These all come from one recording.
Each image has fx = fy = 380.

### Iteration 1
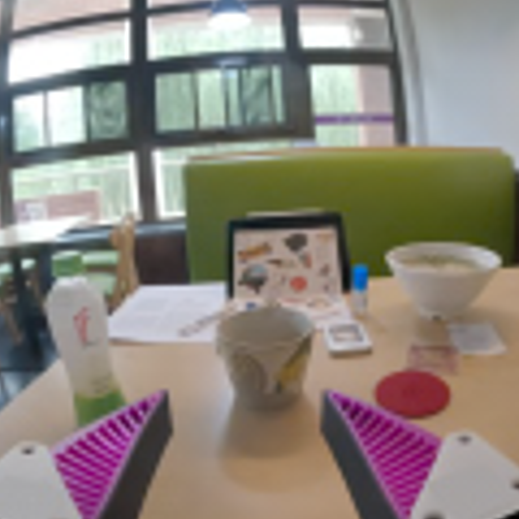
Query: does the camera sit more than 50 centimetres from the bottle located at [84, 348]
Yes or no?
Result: No

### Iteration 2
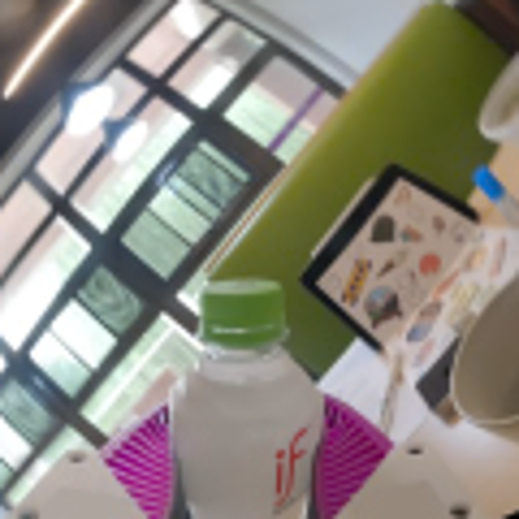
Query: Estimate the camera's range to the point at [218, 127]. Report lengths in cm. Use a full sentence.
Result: From the lens, the point at [218, 127] is about 303.7 centimetres away.
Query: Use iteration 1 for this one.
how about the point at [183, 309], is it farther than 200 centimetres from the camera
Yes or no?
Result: No
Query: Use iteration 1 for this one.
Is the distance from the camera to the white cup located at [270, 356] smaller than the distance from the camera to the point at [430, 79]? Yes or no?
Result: Yes
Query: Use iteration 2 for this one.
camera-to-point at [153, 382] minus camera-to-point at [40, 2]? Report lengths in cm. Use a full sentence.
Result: The depth gap between the point at [40, 2] and the farther point at [153, 382] is 107.2 centimetres.
